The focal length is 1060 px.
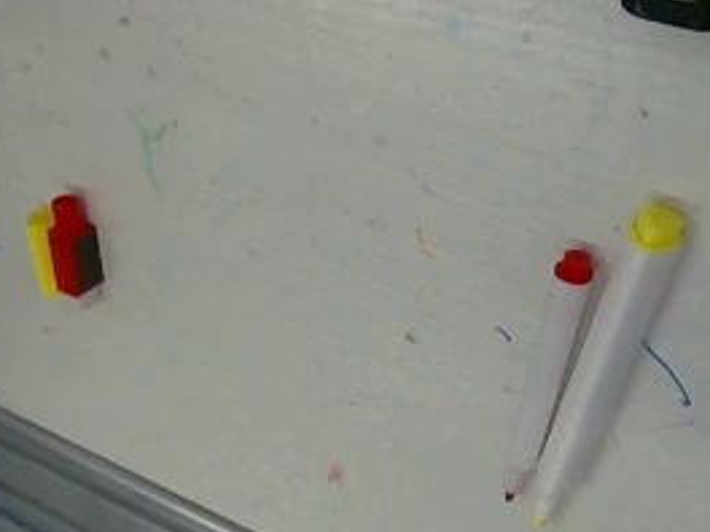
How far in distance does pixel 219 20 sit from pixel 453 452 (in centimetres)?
14.2

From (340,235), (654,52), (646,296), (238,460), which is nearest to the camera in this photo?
(654,52)

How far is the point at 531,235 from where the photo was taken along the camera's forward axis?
10.59 inches

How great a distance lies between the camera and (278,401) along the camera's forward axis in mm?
354

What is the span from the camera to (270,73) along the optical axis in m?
0.293

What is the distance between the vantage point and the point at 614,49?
235 millimetres

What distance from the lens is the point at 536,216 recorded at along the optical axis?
265 mm

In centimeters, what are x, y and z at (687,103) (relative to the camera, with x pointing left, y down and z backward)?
(-7.3, -3.6, -23.1)

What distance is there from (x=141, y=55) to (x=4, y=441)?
0.738ft

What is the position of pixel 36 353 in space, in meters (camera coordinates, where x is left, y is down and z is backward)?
(0.125, 0.035, -0.421)

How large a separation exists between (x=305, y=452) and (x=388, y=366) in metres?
0.059

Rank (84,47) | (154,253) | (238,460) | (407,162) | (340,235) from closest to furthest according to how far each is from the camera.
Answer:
(407,162), (340,235), (84,47), (154,253), (238,460)

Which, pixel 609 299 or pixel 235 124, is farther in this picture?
pixel 235 124

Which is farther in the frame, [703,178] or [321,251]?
[321,251]

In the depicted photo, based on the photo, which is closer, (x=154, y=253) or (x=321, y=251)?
(x=321, y=251)

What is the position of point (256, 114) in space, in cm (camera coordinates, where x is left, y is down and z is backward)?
(2.7, -4.2, -30.2)

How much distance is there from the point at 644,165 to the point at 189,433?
0.212m

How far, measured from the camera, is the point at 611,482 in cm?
29.0

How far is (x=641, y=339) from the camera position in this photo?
0.866ft

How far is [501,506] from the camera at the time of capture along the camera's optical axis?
0.318 meters

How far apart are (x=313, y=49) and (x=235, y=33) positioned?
0.026 metres

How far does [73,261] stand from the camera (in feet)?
1.182

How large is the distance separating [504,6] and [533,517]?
0.152 m
